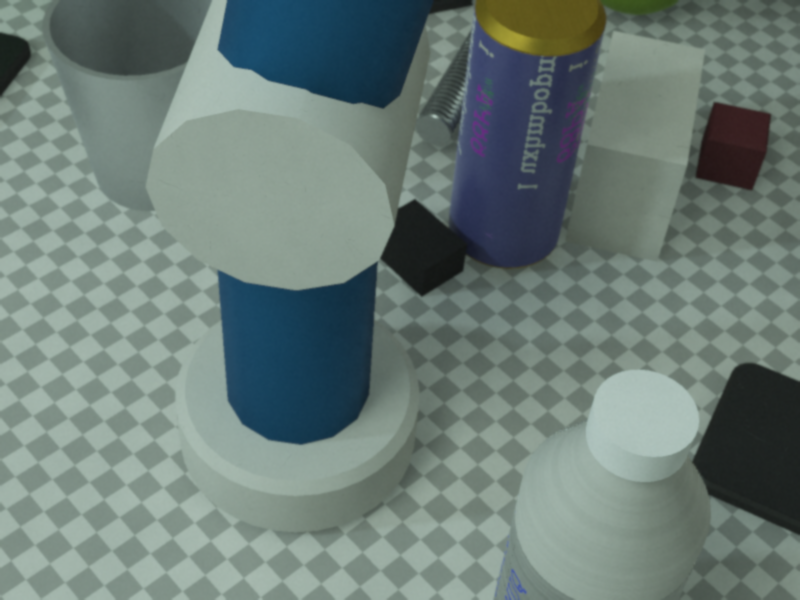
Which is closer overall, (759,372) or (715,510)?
(715,510)

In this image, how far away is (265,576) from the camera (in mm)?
498

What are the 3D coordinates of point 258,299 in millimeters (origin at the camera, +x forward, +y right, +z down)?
(434, -47, 0)

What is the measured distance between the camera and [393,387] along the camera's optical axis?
51.5 centimetres

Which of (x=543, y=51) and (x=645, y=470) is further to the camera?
(x=543, y=51)

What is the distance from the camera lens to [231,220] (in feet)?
1.269

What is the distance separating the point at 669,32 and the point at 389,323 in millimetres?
266

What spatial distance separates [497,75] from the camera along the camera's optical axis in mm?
520

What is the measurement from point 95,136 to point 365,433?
19.1cm

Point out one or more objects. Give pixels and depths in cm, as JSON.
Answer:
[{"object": "cube", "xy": [733, 146], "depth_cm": 63.0}, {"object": "can", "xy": [522, 125], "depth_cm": 53.3}]

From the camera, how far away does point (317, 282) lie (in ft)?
1.320

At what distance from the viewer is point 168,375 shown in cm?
55.6

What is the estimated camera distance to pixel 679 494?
380 millimetres

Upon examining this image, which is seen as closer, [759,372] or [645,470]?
[645,470]

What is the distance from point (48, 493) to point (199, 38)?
211 mm

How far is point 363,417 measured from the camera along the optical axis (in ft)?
1.657

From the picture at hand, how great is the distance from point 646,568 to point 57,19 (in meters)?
0.355

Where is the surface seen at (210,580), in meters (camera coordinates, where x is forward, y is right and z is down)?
(0.495, -0.072, 0.107)
